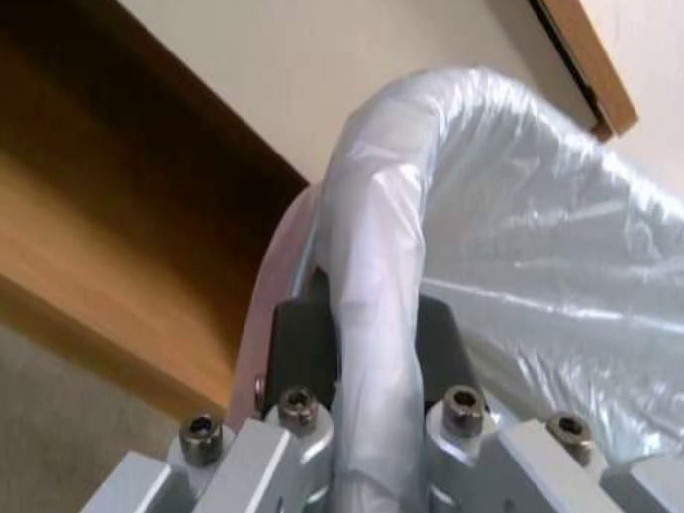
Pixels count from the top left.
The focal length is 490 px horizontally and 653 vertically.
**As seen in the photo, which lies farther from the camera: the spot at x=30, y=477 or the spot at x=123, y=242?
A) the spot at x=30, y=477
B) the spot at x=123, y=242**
B

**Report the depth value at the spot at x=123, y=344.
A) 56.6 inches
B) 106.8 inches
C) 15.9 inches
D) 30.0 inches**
C

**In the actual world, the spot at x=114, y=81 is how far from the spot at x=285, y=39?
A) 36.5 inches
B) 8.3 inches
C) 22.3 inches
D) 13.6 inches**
D

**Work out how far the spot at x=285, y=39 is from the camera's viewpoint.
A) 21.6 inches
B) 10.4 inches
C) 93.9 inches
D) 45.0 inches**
B

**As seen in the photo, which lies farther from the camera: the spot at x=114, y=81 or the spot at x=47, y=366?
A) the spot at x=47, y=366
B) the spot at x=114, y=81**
B

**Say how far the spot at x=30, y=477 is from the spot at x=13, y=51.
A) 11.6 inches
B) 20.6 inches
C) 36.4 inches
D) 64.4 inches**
A

